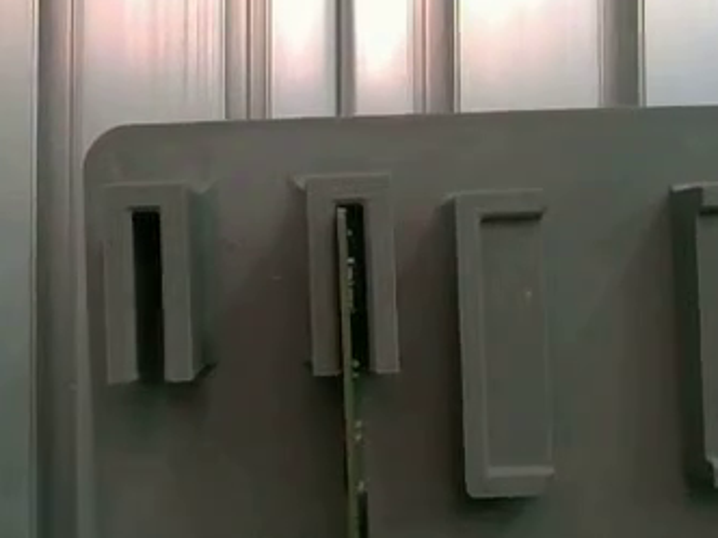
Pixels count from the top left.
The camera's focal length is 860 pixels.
Between the spot at (111, 55) and the slotted block at pixel (349, 279), the object deeper in the scene is the spot at (111, 55).
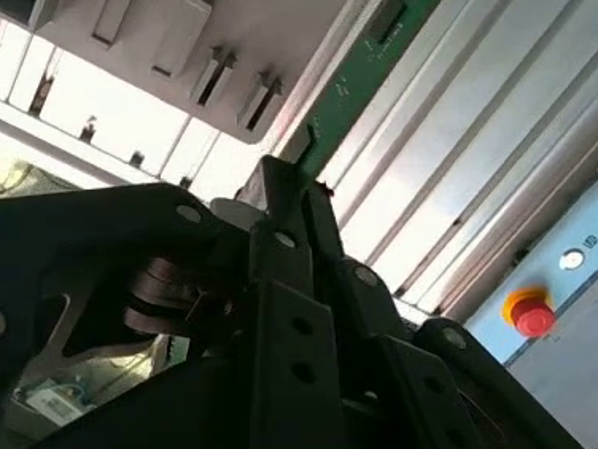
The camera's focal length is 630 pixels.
Between the ram at pixel (377, 40) and the spot at (528, 131), the object deeper in the scene is the spot at (528, 131).
